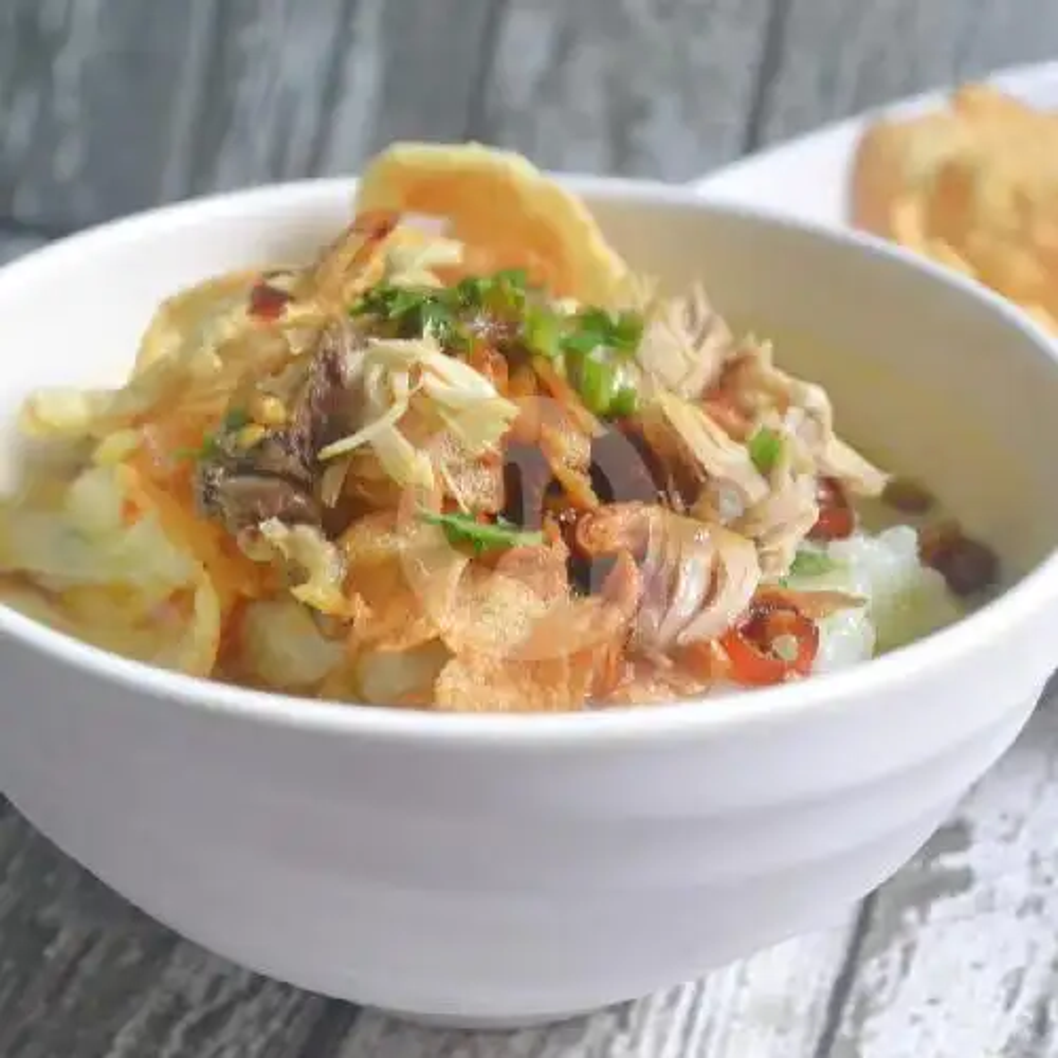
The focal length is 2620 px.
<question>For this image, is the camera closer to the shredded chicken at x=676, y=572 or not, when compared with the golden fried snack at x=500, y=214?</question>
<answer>yes</answer>
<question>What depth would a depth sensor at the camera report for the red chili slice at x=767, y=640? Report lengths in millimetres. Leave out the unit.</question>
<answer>323</answer>
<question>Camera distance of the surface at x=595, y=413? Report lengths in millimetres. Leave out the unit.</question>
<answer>341</answer>
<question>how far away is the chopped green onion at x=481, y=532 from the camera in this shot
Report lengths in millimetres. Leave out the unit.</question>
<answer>315</answer>
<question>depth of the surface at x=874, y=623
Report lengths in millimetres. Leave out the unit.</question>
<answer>345</answer>
